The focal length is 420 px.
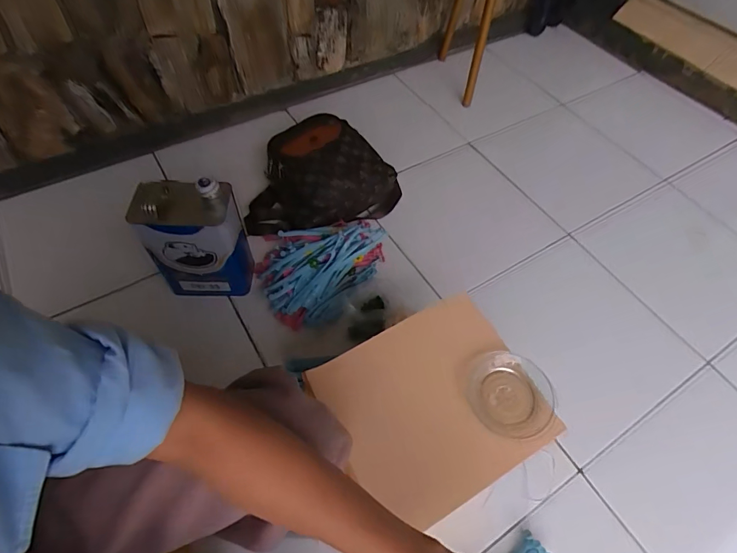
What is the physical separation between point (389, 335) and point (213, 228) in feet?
1.170

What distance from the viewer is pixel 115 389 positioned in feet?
0.802

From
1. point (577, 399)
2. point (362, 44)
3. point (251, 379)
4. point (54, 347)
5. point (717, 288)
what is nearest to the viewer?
point (54, 347)

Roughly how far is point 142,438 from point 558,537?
2.349 ft

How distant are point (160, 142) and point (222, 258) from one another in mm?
483

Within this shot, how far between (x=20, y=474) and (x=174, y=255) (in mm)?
587

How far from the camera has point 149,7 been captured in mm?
882

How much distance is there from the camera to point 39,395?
0.218 metres

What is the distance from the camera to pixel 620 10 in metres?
1.399

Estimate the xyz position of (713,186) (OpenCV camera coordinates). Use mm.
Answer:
(1089, -282, 1327)

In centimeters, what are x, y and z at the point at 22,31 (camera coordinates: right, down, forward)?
(-67.0, -47.5, 81.5)

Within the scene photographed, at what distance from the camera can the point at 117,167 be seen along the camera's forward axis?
1.066 meters

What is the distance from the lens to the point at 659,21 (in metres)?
1.337

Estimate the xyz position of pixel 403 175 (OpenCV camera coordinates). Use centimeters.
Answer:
(9.8, -28.0, 116.5)

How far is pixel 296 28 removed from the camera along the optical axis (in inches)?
42.62

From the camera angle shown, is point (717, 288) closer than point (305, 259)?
No

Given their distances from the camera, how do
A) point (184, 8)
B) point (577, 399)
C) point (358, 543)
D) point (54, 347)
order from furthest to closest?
point (184, 8) > point (577, 399) > point (358, 543) > point (54, 347)

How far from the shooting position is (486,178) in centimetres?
118.4

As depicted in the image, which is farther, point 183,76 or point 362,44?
point 362,44

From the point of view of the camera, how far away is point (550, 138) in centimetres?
124.8

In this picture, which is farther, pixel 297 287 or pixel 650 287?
pixel 650 287

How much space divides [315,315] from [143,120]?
64.6 centimetres

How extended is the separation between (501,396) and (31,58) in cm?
103.3
